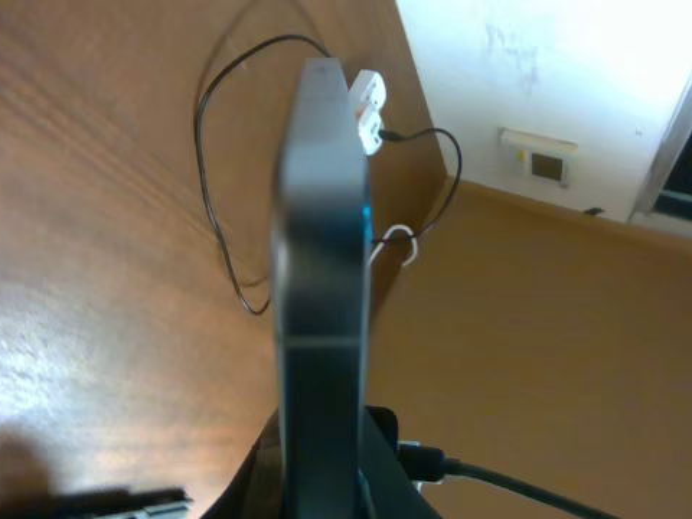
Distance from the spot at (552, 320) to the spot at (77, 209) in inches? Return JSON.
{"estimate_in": 32.9}

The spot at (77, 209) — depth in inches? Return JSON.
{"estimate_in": 14.7}

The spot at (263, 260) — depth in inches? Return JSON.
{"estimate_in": 24.0}

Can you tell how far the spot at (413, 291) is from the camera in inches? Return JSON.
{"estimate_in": 40.8}

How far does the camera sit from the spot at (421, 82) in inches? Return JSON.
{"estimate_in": 31.6}

